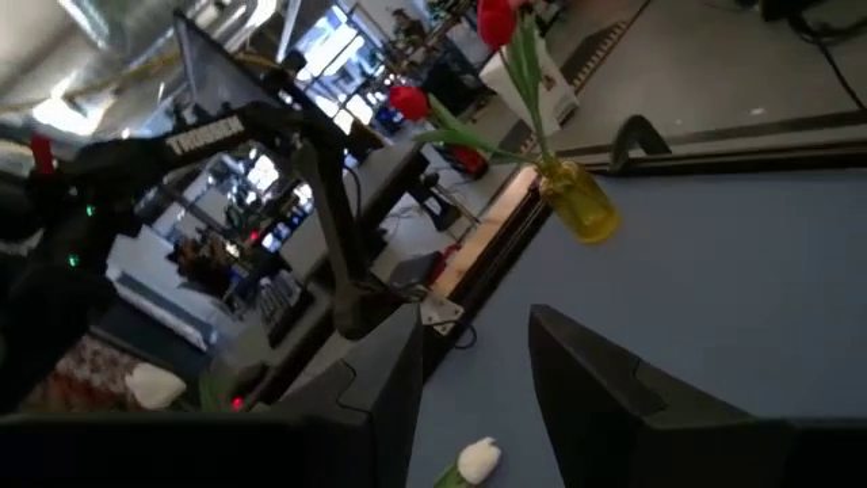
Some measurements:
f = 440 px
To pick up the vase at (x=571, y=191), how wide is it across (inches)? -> 2.5 in
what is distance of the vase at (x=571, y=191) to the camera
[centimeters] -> 54.4 cm
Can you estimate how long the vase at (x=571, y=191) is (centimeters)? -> 12.3 cm
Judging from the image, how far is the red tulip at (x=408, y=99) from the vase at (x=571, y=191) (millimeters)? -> 226 mm
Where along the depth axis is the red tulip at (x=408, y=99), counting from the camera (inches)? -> 19.3 in
